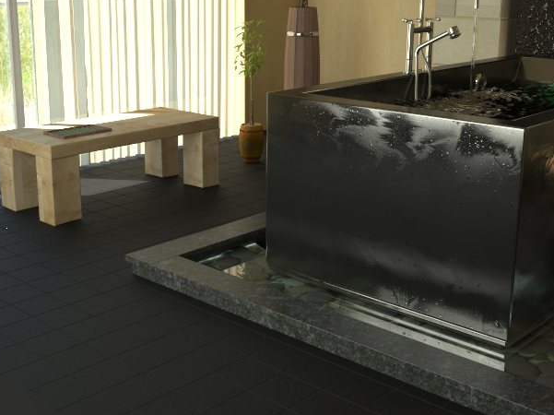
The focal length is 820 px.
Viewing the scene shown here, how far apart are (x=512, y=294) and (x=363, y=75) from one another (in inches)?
148

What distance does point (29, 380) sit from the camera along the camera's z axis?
2493 millimetres

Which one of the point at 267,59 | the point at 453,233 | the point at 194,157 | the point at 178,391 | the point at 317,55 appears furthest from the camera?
the point at 267,59

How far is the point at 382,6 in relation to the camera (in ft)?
19.5

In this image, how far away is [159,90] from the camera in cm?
543

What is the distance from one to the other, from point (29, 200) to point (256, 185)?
4.19 feet

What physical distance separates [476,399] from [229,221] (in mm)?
1941

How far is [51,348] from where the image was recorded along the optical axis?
2704mm

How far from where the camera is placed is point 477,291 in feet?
8.92

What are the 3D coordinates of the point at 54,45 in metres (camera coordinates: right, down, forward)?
(-1.32, -0.96, 4.79)

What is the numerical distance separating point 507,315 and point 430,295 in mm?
282

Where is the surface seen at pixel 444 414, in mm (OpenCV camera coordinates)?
(471, 581, 2342)

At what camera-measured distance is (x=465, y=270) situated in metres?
2.73

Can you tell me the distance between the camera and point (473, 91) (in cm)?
399

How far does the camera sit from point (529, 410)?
223cm

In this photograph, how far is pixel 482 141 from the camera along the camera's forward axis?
8.50ft

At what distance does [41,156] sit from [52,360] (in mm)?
1546

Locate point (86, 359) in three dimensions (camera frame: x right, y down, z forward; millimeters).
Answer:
(-614, 487, 2632)

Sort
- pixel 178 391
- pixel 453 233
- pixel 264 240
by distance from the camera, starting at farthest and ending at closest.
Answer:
pixel 264 240, pixel 453 233, pixel 178 391

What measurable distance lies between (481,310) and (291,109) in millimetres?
1013

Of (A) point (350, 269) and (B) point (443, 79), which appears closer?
(A) point (350, 269)

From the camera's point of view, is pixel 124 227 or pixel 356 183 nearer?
pixel 356 183

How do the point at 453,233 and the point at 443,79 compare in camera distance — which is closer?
the point at 453,233
